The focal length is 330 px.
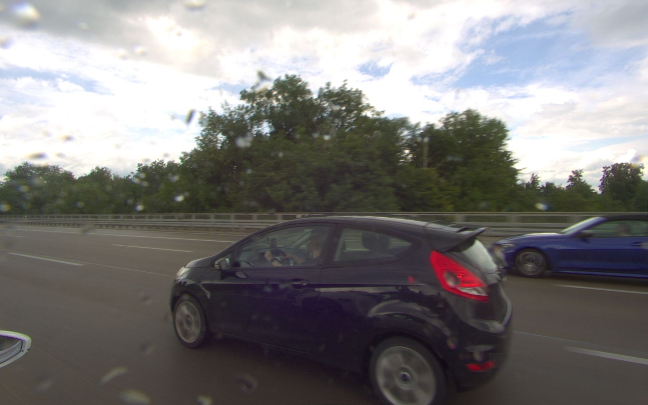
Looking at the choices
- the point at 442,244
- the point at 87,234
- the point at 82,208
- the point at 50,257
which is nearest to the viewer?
the point at 442,244

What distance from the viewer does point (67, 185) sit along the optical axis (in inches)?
2726

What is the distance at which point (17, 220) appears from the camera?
1942 inches

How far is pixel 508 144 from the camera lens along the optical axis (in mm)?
34929

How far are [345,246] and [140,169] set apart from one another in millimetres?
80040

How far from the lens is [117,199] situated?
69.0m

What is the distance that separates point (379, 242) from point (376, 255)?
0.19m

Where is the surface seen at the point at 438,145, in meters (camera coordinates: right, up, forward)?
(11.72, 6.20, 34.02)

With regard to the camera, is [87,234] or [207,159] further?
[207,159]

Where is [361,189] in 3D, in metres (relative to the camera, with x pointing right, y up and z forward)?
(3.06, 1.52, 27.44)

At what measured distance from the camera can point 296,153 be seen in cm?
2440

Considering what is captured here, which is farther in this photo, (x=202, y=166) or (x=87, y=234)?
(x=202, y=166)

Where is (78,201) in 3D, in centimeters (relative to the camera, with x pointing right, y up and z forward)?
(-4196, 108, 5642)

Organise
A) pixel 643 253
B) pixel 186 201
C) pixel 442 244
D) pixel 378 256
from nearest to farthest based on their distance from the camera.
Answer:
pixel 442 244 → pixel 378 256 → pixel 643 253 → pixel 186 201

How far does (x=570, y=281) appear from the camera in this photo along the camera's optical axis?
707 centimetres

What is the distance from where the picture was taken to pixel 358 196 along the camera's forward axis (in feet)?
77.0

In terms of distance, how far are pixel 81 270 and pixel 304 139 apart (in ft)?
63.4

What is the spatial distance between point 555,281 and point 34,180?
3630 inches

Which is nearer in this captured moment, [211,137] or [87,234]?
[87,234]

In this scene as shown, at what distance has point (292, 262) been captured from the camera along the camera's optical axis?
3511 millimetres

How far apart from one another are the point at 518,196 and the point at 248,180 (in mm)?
32131

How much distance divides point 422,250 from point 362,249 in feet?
4.55

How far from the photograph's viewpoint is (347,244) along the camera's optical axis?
2848 mm
